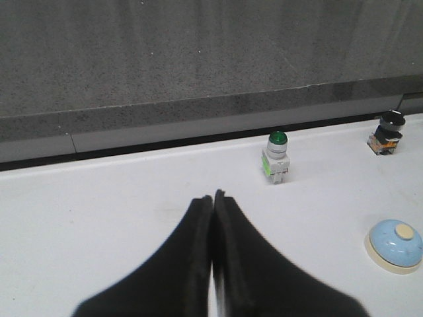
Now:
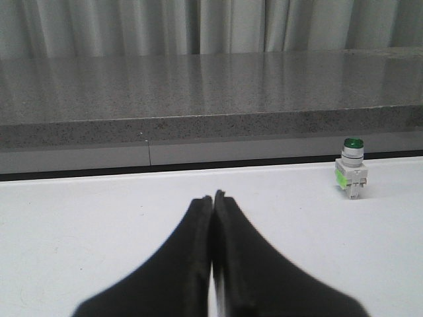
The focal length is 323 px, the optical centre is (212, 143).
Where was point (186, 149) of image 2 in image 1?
[113, 136]
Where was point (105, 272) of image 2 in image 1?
[38, 299]
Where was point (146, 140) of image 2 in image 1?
[66, 133]
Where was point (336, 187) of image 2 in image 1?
[262, 170]
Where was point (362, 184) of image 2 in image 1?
[284, 172]
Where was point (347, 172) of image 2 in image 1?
[271, 165]
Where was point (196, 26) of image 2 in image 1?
out of view
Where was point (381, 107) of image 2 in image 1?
[308, 86]
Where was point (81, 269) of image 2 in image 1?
[13, 297]
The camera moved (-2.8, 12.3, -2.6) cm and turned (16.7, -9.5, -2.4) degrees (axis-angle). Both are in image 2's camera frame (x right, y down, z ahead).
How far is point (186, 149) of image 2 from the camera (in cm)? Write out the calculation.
In image 1: (113, 136)
Lens distortion: small
Corrected for the turn = (113, 136) rotated by (-16.7, 9.5, 2.4) degrees = (166, 228)
Parallax in y = 228 − 149 = 79 px
Pixels from centre = 228 − 143 = 85 px
Depth = (focal length × move down − pixels from centre × move ahead) / parallax = (323 × 12.3 − 85 × (-2.6)) / 79 = (3972.9 − (-221)) / 79 = 4193.9 / 79 = 53.1 cm
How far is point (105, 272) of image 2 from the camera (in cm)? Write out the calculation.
In image 1: (38, 299)
Lens distortion: small
Corrected for the turn = (38, 299) rotated by (-16.7, 9.5, 2.4) degrees = (66, 410)
Parallax in y = 410 − 272 = 138 px
Pixels from centre = 410 − 143 = 267 px
Depth = (focal length × move down − pixels from centre × move ahead) / parallax = (323 × 12.3 − 267 × (-2.6)) / 138 = (3972.9 − (-694.2)) / 138 = 4667.1 / 138 = 33.8 cm
